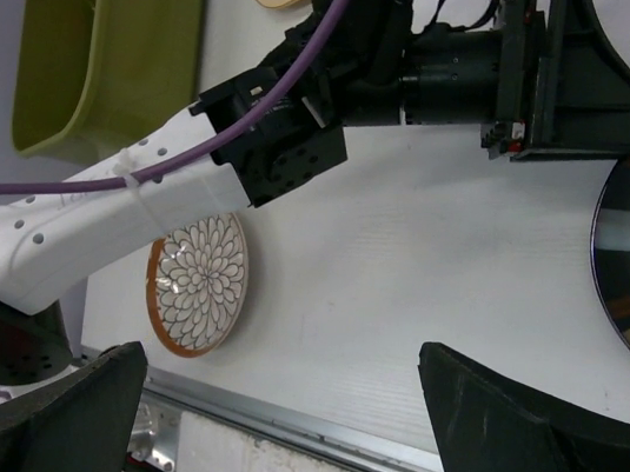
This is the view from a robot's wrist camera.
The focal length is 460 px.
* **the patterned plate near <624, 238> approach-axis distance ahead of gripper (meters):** 0.132
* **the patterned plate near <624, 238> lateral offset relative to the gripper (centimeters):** 21.9 to the right
